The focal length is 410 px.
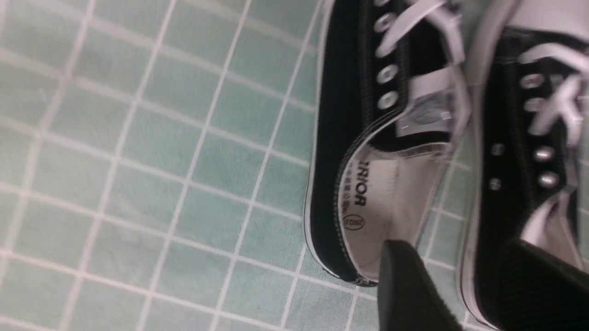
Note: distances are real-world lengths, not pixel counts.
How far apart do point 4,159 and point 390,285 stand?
0.279 meters

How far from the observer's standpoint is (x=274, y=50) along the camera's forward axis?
300 mm

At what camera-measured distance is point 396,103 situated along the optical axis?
23.1 cm

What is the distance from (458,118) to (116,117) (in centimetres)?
21.9

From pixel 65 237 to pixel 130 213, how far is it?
1.71 inches

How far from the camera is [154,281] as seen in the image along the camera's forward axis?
0.290 metres

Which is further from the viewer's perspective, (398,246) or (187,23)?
(187,23)

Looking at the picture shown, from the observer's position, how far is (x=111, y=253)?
28.5cm

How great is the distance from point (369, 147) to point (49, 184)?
0.704 feet

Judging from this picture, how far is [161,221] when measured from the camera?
29.1 cm

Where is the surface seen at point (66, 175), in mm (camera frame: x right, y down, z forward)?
(-154, 3, 280)

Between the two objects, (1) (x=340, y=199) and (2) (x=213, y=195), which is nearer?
(1) (x=340, y=199)

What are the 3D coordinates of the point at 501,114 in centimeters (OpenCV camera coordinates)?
(14.1, -3.9, 28.7)

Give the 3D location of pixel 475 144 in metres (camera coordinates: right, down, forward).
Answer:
(0.137, -0.020, 0.319)

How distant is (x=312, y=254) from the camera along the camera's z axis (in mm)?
299

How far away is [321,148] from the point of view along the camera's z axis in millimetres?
273

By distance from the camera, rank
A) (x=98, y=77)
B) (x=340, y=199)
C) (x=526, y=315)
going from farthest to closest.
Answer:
(x=98, y=77) > (x=340, y=199) > (x=526, y=315)

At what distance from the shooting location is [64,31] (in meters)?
0.275

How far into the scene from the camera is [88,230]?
0.282 meters

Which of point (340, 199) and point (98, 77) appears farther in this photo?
point (98, 77)

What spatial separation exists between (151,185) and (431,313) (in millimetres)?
243

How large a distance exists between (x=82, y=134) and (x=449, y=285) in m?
0.291

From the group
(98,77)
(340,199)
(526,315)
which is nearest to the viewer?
(526,315)
